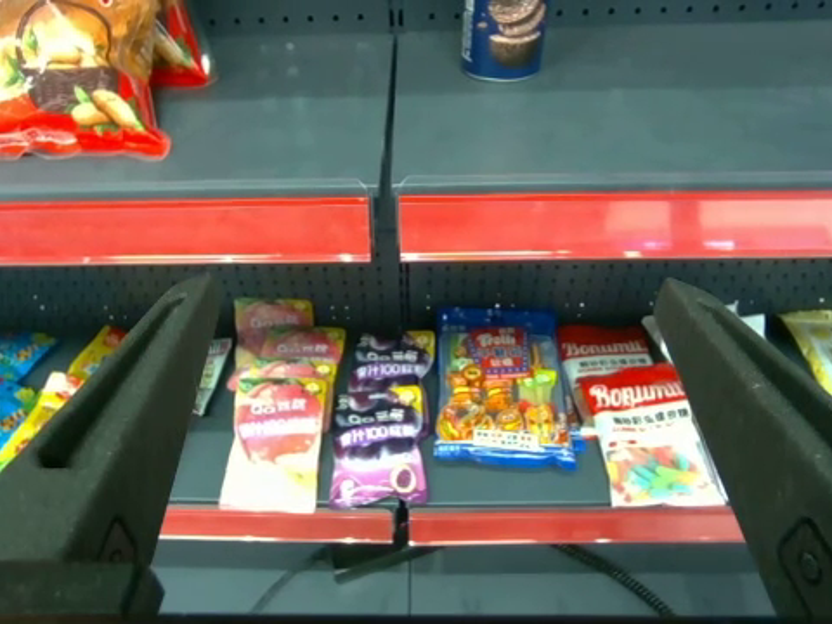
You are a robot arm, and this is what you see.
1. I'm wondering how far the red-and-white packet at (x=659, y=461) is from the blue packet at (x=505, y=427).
About 17.4 cm.
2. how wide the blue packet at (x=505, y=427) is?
About 14.7 cm.
